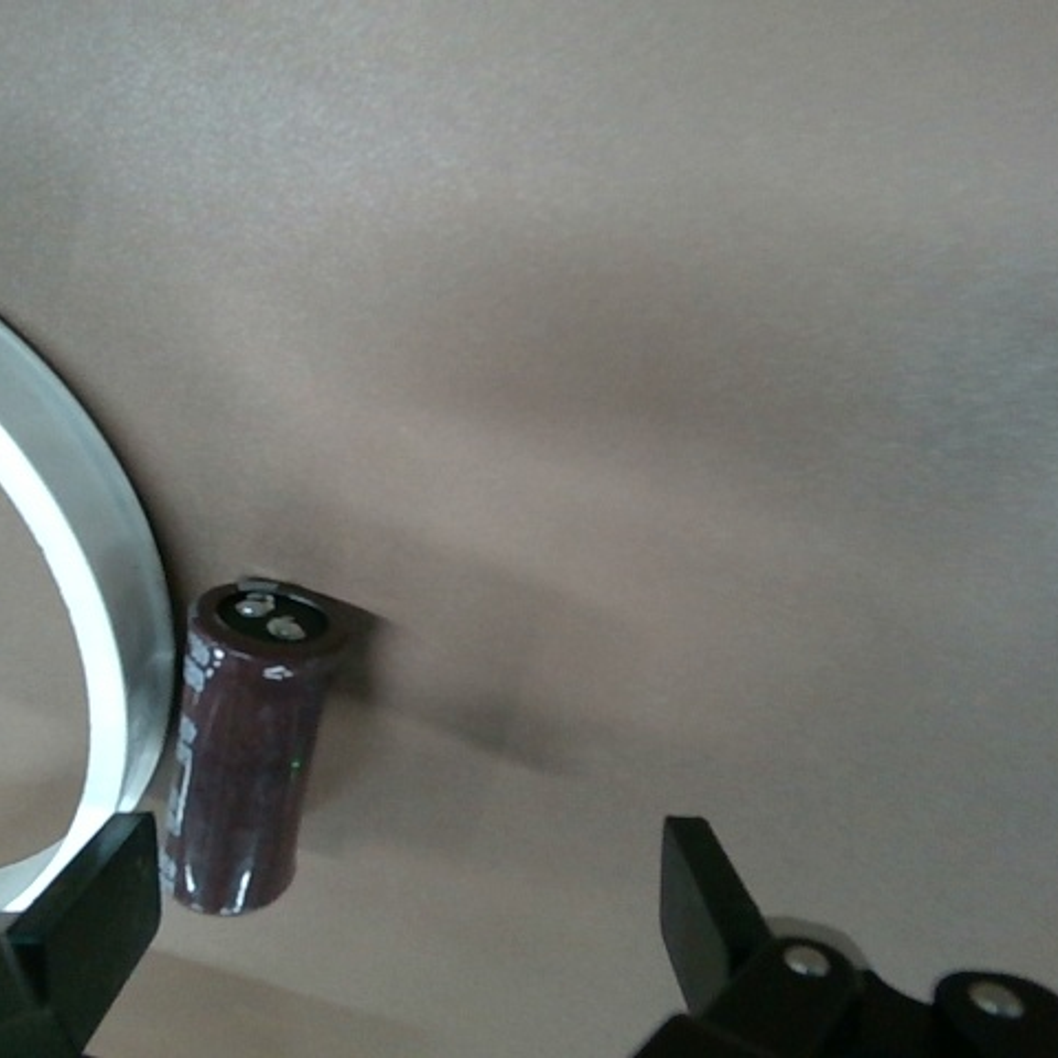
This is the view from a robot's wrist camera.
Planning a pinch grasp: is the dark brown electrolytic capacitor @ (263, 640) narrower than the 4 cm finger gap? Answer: Yes.
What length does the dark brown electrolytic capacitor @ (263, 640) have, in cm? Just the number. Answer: 6.6
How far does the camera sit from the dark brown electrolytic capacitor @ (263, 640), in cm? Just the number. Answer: 15.5
